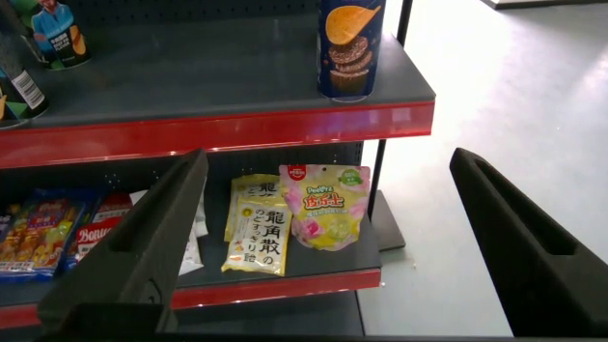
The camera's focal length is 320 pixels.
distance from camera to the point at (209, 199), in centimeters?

81.4 cm

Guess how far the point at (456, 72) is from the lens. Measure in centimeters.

224.3 cm

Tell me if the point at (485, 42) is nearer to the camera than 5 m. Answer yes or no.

yes

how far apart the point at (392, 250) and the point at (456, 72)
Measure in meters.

1.557 m

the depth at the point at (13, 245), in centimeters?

70.4 cm

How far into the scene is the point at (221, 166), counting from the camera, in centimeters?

83.6 cm

